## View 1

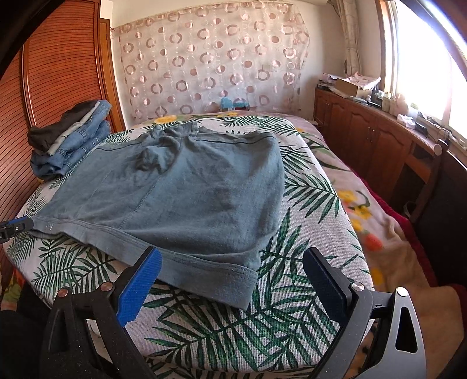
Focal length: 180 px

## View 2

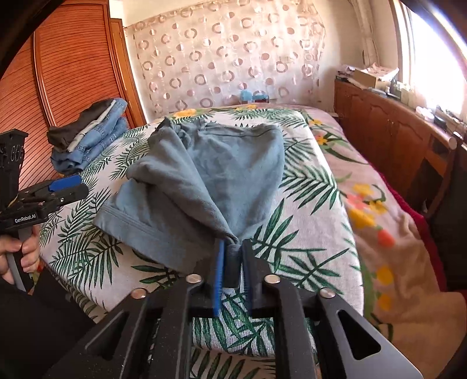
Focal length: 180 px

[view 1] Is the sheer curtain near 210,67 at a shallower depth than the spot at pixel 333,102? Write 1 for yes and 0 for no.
0
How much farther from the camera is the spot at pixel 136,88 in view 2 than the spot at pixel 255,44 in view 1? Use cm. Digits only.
42
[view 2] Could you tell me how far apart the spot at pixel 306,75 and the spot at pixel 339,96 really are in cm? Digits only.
43
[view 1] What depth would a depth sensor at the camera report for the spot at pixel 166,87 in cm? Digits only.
179
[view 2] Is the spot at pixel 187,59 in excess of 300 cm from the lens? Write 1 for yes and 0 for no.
0
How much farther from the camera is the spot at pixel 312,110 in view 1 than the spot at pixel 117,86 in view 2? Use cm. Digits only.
92
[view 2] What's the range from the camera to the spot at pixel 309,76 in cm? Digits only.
156
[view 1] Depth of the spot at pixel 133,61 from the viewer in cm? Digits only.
151
